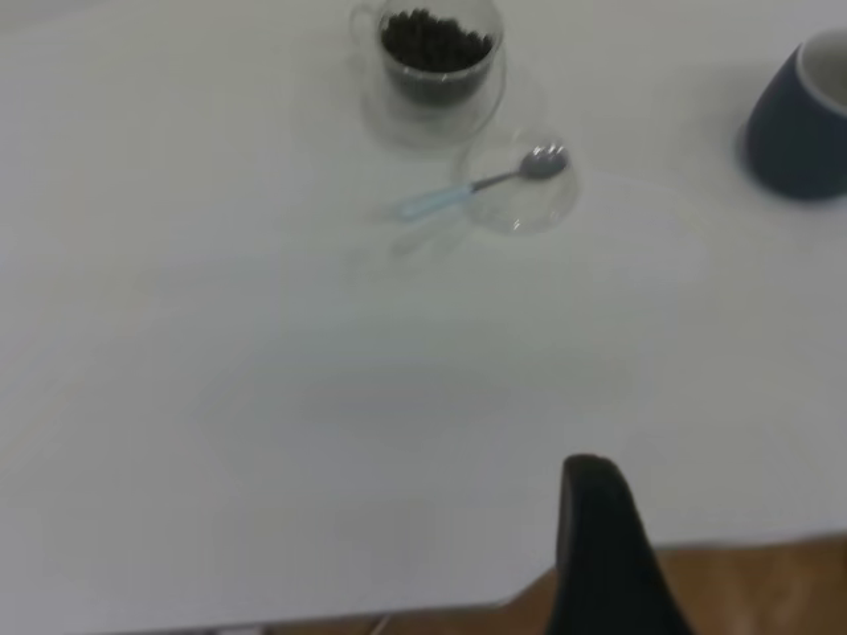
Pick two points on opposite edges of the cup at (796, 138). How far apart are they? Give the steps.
Actual size ≈ 10.3 cm
Edge pixels: (796, 50), (796, 197)
Apparent size = 197 - 50 = 147 px
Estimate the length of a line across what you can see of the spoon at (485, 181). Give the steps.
Actual size ≈ 13.1 cm
Edge pixels: (398, 210), (567, 154)
Apparent size = √((567 - 398)² + (210 - 154)²) = 178 px
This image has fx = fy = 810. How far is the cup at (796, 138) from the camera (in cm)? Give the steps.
Depth = focal length · actual size / apparent size = 810 · 10.3 / 147 = 56.8 cm
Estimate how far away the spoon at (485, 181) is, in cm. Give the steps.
Depth = focal length · actual size / apparent size = 810 · 13.1 / 178 = 59.6 cm
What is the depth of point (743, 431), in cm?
50.8
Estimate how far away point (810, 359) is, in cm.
53.2
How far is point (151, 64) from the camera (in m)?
0.629
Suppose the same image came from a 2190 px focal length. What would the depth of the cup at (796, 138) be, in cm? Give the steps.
Depth = focal length · actual size / apparent size = 2190 · 10.3 / 147 = 153.4 cm
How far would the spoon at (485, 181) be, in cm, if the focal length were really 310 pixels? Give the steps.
Depth = focal length · actual size / apparent size = 310 · 13.1 / 178 = 22.8 cm
